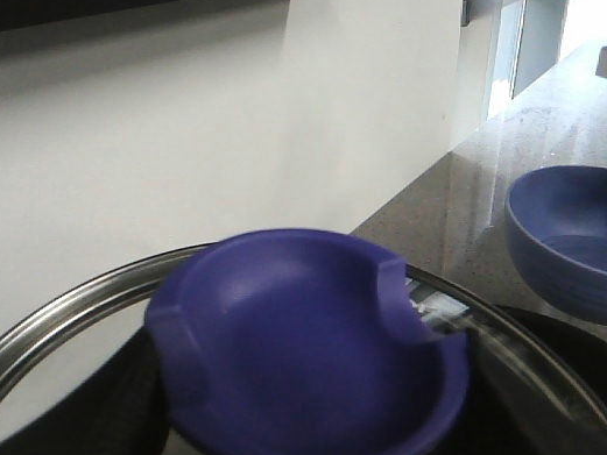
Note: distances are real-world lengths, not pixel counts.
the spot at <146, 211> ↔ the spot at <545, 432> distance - 13.7 inches
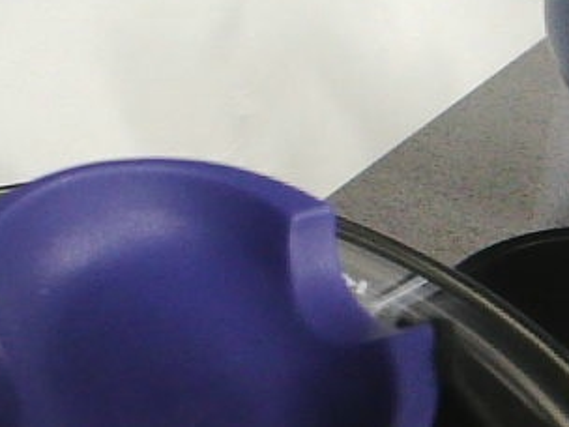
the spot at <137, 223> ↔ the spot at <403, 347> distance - 1.4 inches
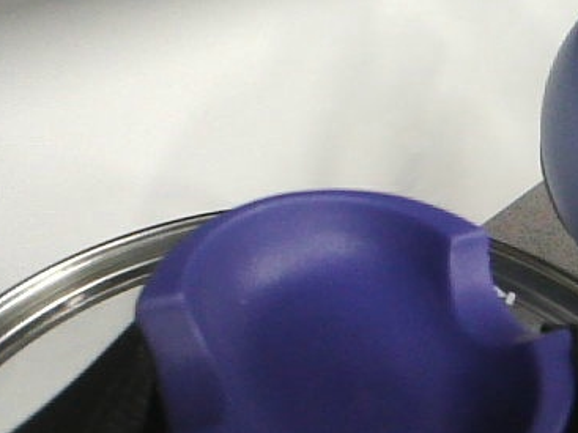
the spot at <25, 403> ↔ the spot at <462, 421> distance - 10.2 inches
